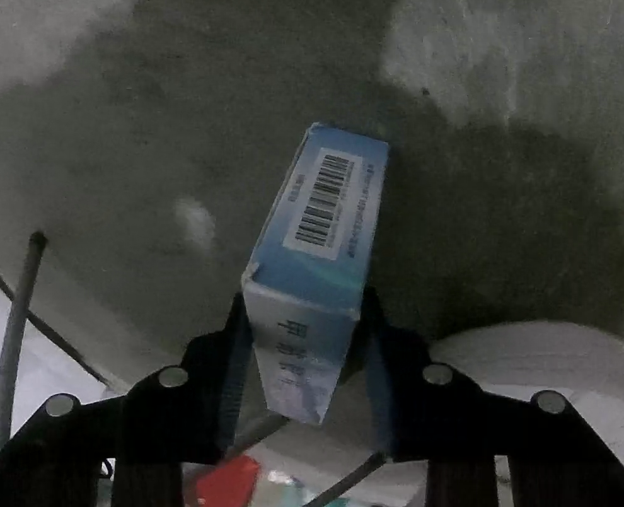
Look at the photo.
Q1. Range to the concrete floor seen at 527,14? Use a full sentence.
A1. The z-distance from the camera to the concrete floor seen at 527,14 is 7.5 cm.

Q2. Range to the spot at 253,89? Use a full sentence.
A2. The z-distance from the camera to the spot at 253,89 is 12.3 cm.

Q3. Range to the spot at 541,42? Use a full sentence.
A3. The z-distance from the camera to the spot at 541,42 is 7.9 cm.

Q4. Range to the spot at 254,61? Use a full sentence.
A4. The z-distance from the camera to the spot at 254,61 is 11.5 cm.

Q5. Range to the spot at 278,180? Use a full sentence.
A5. The z-distance from the camera to the spot at 278,180 is 15.2 cm.

Q6. Range to the spot at 248,233? Use a full sentence.
A6. The z-distance from the camera to the spot at 248,233 is 18.4 cm.

Q7. Estimate the distance from the camera to the spot at 155,486. Use a full sentence.
A7. The distance from the camera to the spot at 155,486 is 5.5 cm.

